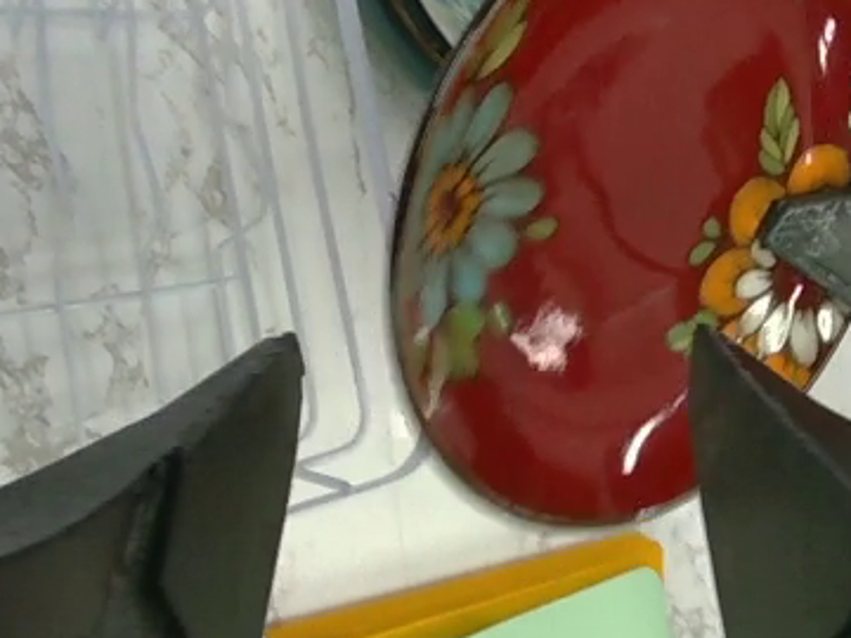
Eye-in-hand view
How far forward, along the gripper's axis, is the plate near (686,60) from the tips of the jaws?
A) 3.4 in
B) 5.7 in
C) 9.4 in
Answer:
A) 3.4 in
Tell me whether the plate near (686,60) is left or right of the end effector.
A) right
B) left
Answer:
A) right
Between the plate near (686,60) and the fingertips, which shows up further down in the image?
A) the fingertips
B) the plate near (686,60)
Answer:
A) the fingertips
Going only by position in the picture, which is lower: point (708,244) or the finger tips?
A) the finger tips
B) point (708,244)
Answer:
A) the finger tips
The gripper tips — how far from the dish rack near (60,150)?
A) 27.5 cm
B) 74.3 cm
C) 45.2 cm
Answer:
A) 27.5 cm
